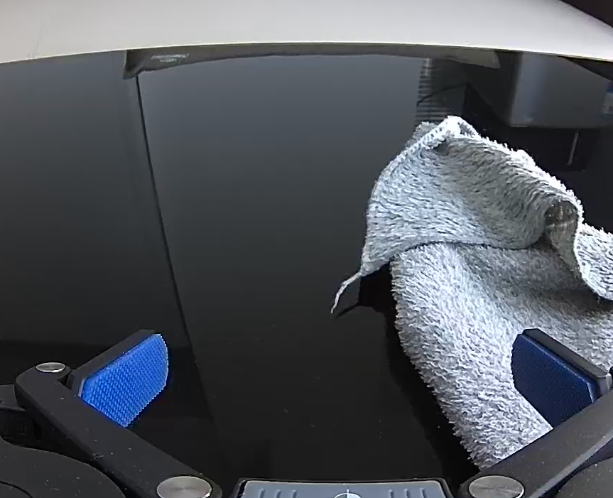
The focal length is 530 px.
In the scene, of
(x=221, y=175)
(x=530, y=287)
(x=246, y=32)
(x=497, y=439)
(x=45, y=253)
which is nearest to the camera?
(x=497, y=439)

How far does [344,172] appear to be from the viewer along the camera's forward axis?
332 millimetres

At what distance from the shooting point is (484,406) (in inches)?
7.09

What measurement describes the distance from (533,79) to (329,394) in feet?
1.32

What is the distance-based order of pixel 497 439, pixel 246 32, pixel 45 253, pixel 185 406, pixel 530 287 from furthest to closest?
1. pixel 246 32
2. pixel 45 253
3. pixel 530 287
4. pixel 185 406
5. pixel 497 439

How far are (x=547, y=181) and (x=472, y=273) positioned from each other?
0.187 feet

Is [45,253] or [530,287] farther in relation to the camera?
[45,253]

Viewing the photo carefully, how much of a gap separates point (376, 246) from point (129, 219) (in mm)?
141

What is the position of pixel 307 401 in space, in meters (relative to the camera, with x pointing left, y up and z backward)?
(0.000, -0.060, -0.203)

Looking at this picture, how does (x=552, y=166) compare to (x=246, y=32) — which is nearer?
(x=552, y=166)

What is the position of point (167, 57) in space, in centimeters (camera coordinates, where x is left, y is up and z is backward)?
(14.0, 18.8, -49.2)

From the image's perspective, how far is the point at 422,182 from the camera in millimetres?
288

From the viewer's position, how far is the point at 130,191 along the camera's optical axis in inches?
12.40

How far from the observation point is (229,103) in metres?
0.41

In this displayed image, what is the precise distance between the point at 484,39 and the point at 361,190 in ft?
1.59

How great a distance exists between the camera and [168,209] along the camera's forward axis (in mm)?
300

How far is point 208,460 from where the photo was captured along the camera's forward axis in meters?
0.18

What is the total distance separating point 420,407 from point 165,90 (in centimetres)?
34.6

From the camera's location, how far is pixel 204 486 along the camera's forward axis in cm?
6.5

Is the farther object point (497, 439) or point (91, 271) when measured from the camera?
point (91, 271)

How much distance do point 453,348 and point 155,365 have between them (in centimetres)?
11.5

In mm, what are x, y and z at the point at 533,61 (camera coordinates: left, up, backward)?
(-241, 198, -504)

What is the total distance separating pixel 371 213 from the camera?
281 mm
